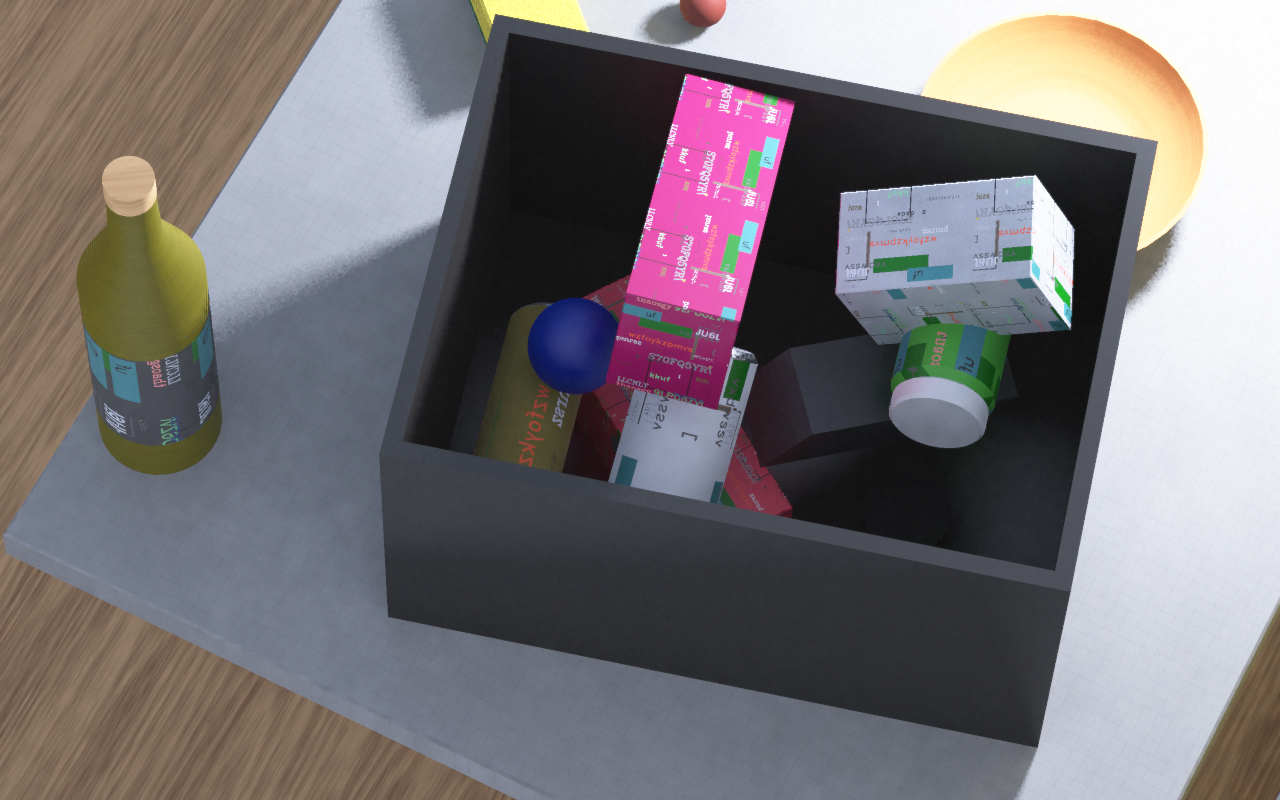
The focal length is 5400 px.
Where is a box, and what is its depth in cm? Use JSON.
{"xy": [956, 258], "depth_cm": 311.0}
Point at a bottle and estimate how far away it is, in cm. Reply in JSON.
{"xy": [148, 330], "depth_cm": 314.6}
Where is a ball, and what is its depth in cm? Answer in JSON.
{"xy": [572, 345], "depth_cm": 315.8}
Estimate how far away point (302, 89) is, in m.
3.439
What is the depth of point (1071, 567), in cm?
305.1
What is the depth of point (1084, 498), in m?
3.071
